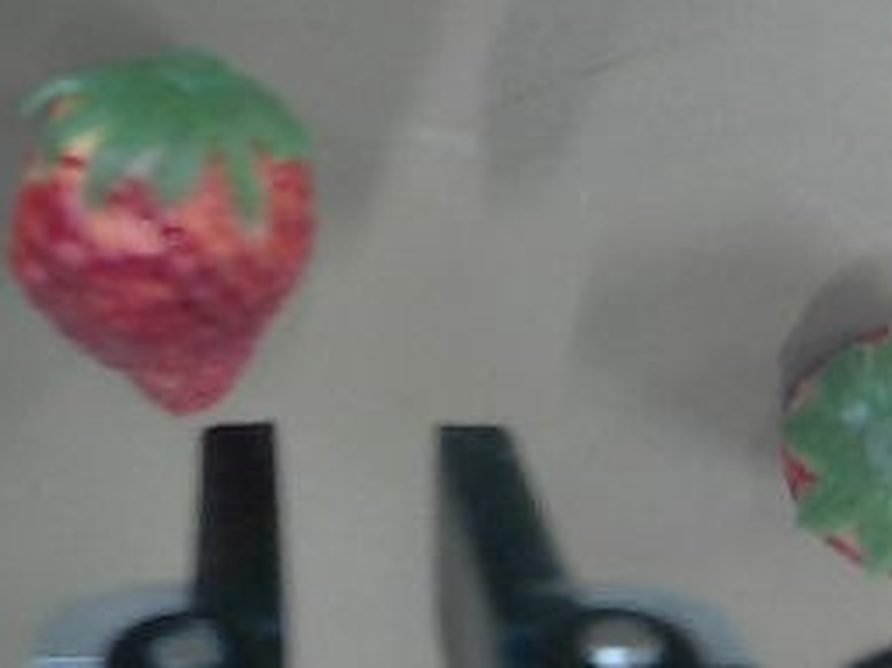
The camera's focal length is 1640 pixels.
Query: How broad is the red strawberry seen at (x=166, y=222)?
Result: 3.0 centimetres.
